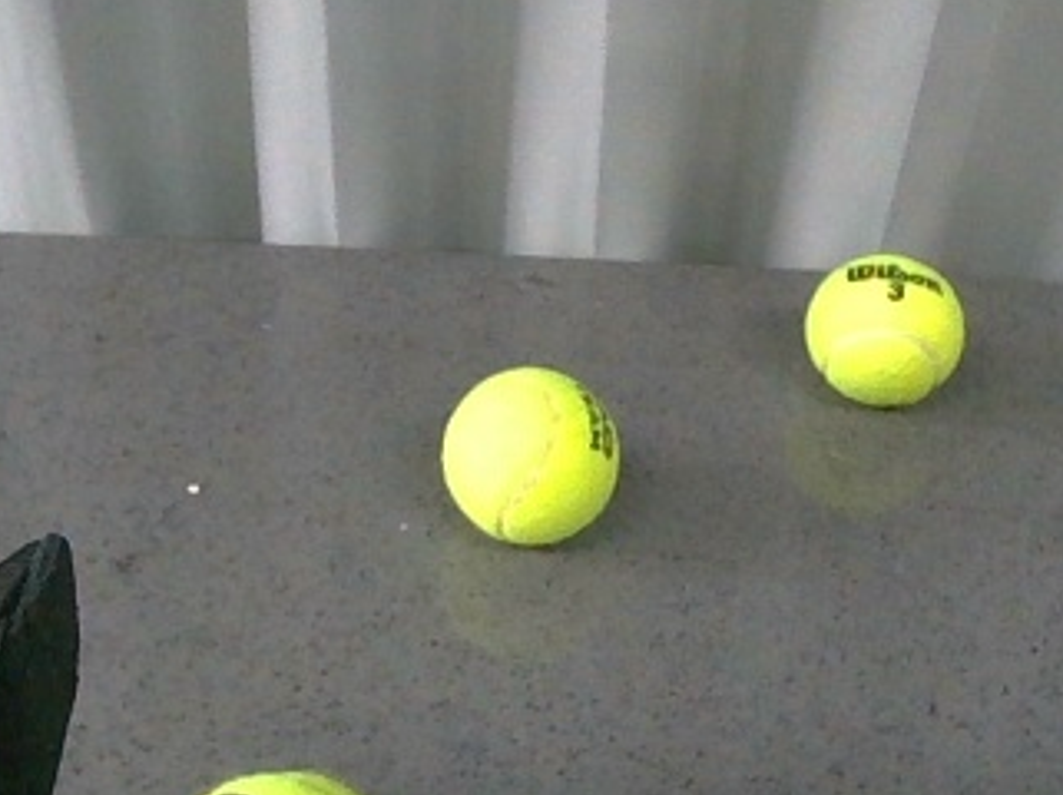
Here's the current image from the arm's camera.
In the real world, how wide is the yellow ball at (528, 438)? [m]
0.067 metres
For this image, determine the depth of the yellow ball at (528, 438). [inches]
19.0 inches
